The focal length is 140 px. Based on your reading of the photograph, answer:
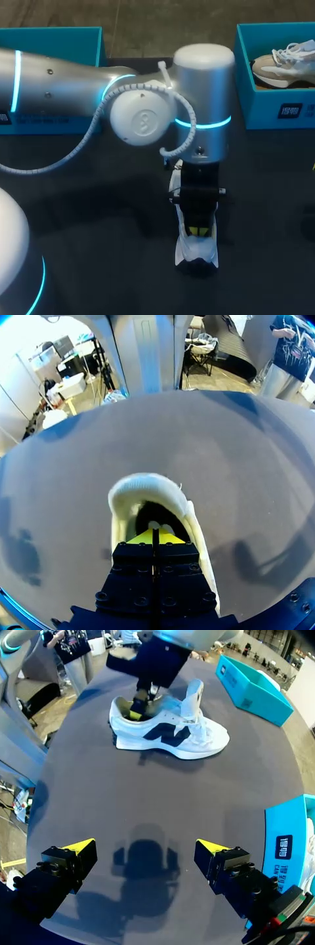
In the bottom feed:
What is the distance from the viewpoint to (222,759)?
0.33 m

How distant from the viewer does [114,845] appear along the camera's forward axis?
0.25 m

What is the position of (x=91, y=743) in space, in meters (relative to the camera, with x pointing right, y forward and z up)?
(-0.177, 0.330, 0.122)

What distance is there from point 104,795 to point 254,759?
0.43 m

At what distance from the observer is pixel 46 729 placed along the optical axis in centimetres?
130.3

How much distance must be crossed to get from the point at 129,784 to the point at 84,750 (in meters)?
0.16

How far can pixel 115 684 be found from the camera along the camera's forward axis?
439 mm

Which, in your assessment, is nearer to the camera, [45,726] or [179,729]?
[179,729]

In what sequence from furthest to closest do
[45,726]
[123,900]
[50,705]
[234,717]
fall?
[50,705], [45,726], [234,717], [123,900]

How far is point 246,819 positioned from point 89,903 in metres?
0.42

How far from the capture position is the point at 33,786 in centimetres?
60.7

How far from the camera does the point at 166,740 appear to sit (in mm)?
287

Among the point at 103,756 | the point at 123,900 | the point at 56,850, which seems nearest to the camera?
the point at 56,850

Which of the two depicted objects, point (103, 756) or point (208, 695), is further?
point (208, 695)

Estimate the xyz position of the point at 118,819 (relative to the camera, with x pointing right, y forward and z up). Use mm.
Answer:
(-80, 271, -67)

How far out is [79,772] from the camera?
0.30m

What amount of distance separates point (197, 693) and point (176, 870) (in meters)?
0.33

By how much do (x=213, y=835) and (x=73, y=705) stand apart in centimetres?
62.8

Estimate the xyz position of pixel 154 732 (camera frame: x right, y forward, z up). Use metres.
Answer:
(-0.005, 0.265, 0.113)

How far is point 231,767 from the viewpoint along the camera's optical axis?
1.071 ft

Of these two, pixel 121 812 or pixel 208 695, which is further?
pixel 208 695

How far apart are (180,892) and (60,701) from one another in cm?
264.6

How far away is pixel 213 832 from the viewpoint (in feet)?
0.89
